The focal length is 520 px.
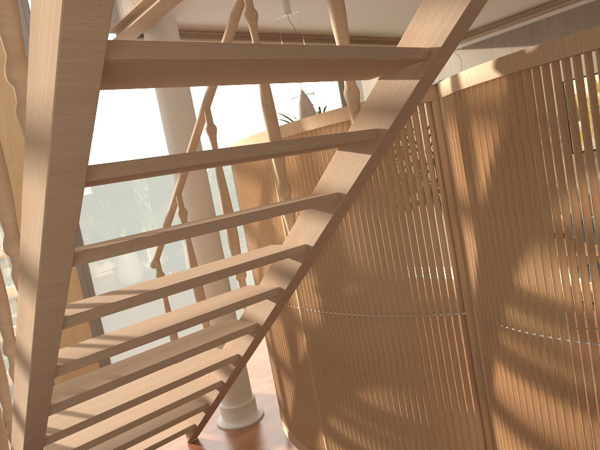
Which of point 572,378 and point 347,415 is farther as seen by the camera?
point 347,415

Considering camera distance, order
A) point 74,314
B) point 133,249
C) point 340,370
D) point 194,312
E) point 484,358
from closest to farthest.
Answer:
point 133,249
point 74,314
point 484,358
point 194,312
point 340,370

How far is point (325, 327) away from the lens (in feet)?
7.08

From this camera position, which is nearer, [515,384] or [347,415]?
[515,384]

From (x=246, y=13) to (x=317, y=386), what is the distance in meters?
1.55

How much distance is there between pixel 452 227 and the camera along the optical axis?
5.75 ft

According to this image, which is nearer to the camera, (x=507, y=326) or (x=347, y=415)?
(x=507, y=326)

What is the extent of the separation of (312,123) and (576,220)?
38.8 inches

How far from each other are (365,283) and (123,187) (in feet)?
10.6

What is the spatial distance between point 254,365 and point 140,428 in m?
1.63

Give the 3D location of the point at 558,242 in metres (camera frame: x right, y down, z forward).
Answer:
(0.68, 0.05, 1.36)

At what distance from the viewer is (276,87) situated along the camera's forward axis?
18.8 feet

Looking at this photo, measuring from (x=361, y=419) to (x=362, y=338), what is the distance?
36 centimetres

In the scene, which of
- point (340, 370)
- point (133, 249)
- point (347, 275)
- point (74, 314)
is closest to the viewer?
point (133, 249)

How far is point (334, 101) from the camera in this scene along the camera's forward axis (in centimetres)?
630

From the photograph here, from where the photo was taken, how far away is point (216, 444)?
2999 millimetres

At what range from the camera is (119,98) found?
4.60 metres

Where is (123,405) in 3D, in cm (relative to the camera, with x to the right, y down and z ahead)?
(-70, 71, 206)

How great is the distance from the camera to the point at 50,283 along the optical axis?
3.76ft

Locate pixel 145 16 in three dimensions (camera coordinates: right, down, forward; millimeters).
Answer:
(-812, -1099, 2734)

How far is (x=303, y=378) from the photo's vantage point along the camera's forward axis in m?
2.37

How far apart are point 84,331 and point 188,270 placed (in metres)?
2.99

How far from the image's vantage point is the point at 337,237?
1.99 m
